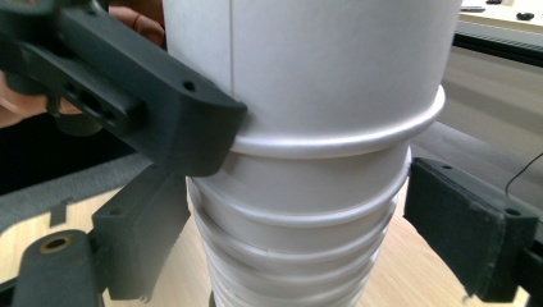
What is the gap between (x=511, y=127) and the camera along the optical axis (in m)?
1.162

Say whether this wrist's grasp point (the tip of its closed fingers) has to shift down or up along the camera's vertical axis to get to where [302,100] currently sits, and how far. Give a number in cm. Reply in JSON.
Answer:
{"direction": "up", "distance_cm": 1.7}

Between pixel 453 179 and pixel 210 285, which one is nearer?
pixel 453 179

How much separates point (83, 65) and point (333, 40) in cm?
5.6

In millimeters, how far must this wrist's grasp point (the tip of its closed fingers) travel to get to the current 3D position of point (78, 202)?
472

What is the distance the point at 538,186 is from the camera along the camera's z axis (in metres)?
1.214

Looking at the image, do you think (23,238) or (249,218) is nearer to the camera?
(249,218)

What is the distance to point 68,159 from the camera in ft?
4.516

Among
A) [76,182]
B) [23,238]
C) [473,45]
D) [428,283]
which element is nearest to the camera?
[428,283]

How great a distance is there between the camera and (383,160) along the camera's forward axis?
0.224 ft

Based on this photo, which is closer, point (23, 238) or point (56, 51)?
point (56, 51)

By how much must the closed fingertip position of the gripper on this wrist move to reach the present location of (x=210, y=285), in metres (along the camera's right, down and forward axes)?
(-0.082, 0.154, 0.223)

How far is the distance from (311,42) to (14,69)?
0.077m

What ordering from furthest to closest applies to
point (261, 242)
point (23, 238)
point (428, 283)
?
point (23, 238)
point (428, 283)
point (261, 242)

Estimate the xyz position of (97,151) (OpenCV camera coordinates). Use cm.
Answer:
(-89.7, -0.7, 143.5)

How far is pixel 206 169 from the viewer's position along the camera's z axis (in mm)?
67

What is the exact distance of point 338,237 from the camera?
0.255 feet

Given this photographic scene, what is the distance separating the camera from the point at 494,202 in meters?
0.069

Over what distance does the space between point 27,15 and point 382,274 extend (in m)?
0.386

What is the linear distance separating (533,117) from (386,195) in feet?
4.713

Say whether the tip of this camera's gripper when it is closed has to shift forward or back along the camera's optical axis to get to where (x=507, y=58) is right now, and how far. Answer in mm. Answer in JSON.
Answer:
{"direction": "forward", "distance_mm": 780}

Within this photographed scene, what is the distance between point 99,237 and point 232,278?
4.6cm

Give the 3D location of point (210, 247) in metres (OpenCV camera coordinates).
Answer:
(-0.020, 0.032, 0.093)

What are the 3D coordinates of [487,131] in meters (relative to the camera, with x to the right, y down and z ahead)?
(0.973, -0.099, 1.243)

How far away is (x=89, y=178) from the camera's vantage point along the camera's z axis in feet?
4.679

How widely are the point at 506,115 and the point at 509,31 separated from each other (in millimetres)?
365

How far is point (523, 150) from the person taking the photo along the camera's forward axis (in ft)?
3.792
